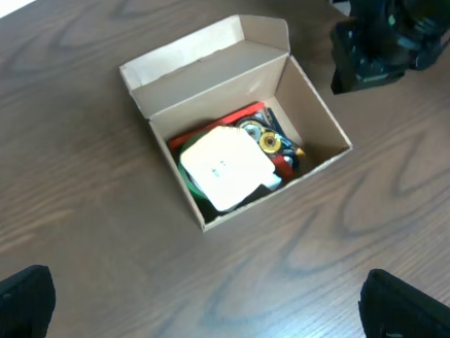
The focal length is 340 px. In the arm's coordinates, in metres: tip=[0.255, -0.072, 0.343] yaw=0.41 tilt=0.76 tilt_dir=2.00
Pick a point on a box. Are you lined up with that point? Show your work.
Box: pixel (227, 68)
Going straight down, the gripper lands at: (206, 275)
Offset right in the image: about 0.025 m
Offset up in the image: about 0.258 m
Image right, in the arm's axes = (cos(yaw), sin(yaw)) = (cos(0.41), sin(0.41)) = (0.917, 0.399)
Image up, in the arm's axes = (-sin(yaw), cos(yaw)) = (-0.399, 0.917)
Move = offset right * image right + offset up * image up = 0.025 * (0.917, 0.399) + 0.258 * (-0.399, 0.917) = (-0.080, 0.247) m
Target = tip + move = (0.255, -0.072) + (-0.080, 0.247) = (0.175, 0.175) m
Length of the move = sqrt((-0.080)^2 + 0.247^2) = 0.260 m
Lined up (within 0.02 m)? 0.260 >= 0.02, so no
